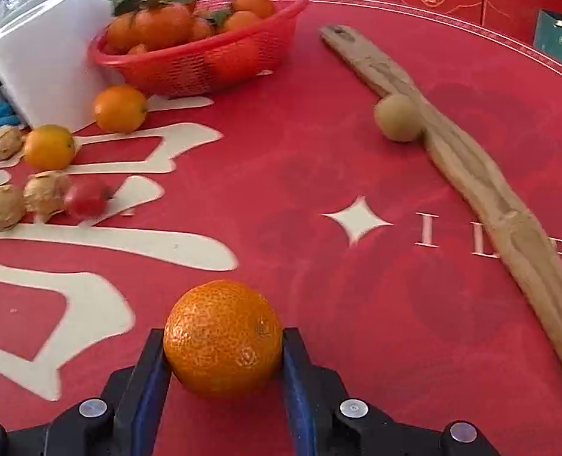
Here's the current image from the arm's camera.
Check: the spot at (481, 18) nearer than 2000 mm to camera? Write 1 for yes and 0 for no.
1

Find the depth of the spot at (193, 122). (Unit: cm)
22.3 cm

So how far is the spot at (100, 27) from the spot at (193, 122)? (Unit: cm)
12.9 cm

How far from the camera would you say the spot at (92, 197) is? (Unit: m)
0.172 m

